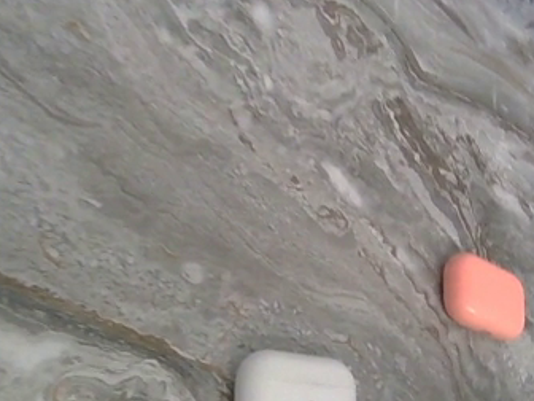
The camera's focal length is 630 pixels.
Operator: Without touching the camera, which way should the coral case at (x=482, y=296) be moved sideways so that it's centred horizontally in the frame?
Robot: left
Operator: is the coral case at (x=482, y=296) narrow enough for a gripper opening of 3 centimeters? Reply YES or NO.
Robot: NO
